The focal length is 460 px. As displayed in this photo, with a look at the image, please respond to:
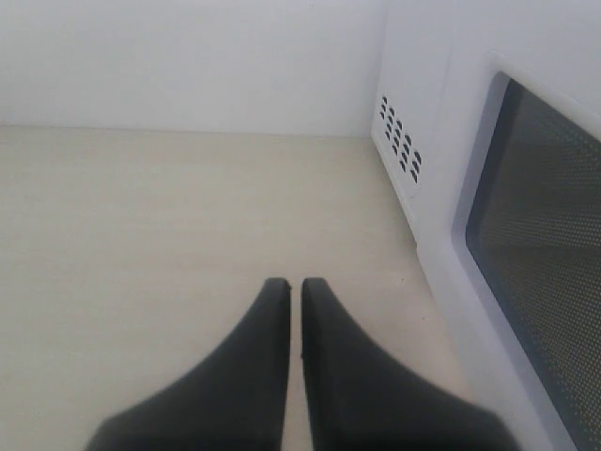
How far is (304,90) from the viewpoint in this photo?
60.7cm

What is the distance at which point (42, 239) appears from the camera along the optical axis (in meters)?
0.432

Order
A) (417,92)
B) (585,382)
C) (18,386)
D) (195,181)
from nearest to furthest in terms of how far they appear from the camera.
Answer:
(585,382) < (18,386) < (417,92) < (195,181)

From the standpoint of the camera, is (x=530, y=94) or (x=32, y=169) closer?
(x=530, y=94)

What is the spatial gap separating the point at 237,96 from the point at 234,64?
1.68 inches

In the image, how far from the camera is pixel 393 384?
6.5cm

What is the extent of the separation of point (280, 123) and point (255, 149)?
0.052m

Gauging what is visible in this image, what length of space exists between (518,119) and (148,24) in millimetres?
456

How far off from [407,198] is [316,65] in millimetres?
236

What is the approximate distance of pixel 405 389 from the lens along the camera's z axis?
0.207 feet

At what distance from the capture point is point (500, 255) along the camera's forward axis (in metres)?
0.286

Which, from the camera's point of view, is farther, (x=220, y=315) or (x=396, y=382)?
(x=220, y=315)

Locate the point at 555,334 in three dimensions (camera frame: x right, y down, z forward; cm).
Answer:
(12.9, 6.5, 23.4)

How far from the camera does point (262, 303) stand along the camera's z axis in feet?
0.325

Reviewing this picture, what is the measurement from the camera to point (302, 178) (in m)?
0.560

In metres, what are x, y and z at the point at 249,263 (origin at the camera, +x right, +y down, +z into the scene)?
(-0.045, 0.053, 0.417)

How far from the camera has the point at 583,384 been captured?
21.5 cm

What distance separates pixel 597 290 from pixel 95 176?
0.498 metres

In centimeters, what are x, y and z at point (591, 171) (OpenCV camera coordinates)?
(13.1, -1.5, 21.0)

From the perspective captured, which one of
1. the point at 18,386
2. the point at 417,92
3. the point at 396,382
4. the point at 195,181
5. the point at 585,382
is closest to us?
the point at 396,382

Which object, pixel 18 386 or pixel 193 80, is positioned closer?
pixel 18 386

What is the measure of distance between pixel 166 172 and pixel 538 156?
0.420 meters

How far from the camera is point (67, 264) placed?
15.89 inches
